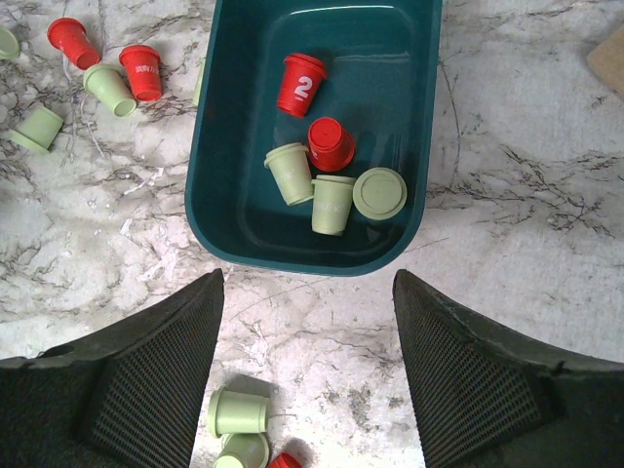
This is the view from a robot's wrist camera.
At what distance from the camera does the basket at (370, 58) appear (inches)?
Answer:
Approximately 12.5 inches.
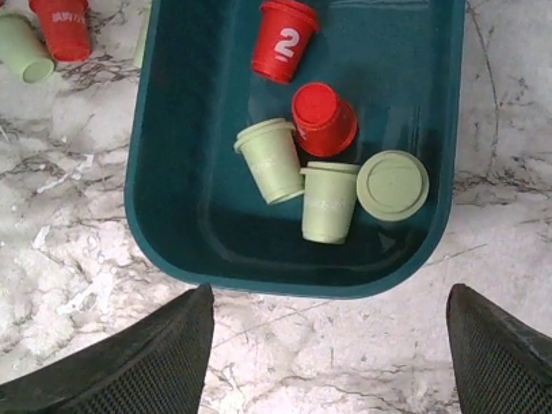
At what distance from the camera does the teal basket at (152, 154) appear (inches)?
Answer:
Approximately 11.7 inches.
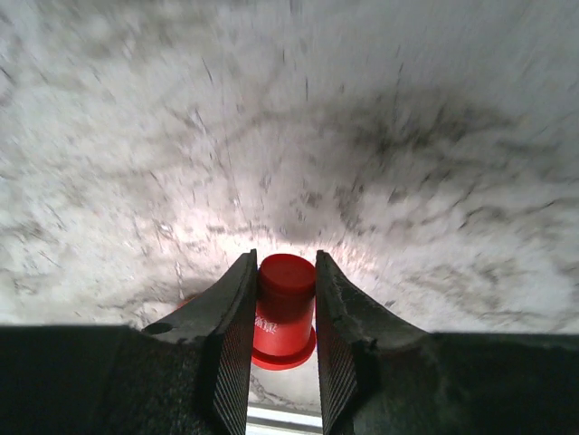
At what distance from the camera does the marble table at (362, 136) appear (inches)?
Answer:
Approximately 7.5 inches.
